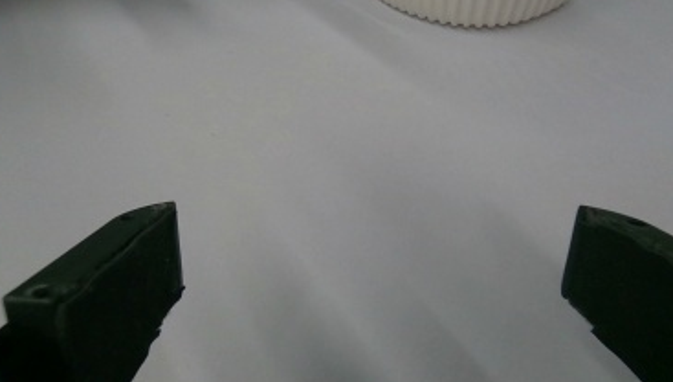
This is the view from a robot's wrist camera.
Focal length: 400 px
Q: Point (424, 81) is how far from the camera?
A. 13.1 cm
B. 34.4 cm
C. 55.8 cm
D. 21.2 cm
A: D. 21.2 cm
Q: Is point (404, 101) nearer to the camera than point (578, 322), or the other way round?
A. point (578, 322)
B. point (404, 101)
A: A. point (578, 322)
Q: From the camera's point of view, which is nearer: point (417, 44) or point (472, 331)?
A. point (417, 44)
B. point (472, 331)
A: B. point (472, 331)
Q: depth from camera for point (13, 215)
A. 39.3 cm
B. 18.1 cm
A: B. 18.1 cm
